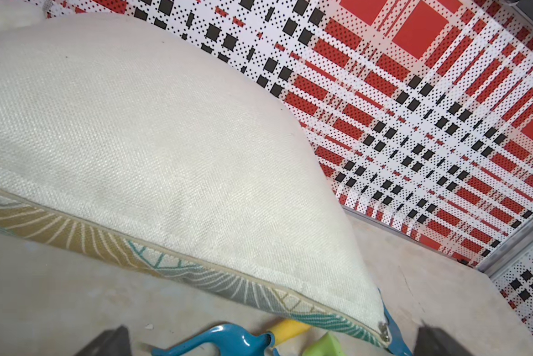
side shift to align with the cream pillow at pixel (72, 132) - 0.130 metres left.
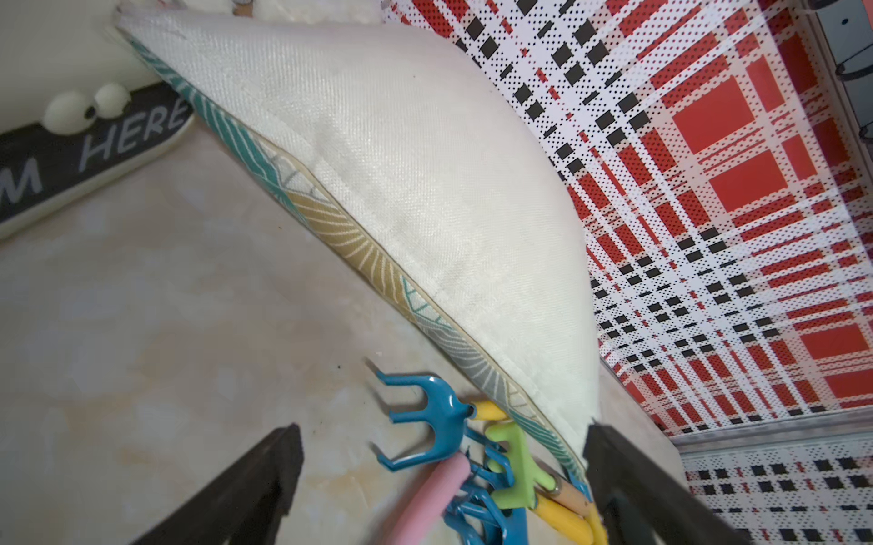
side shift to align with the cream pillow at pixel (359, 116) - 0.050 metres left.
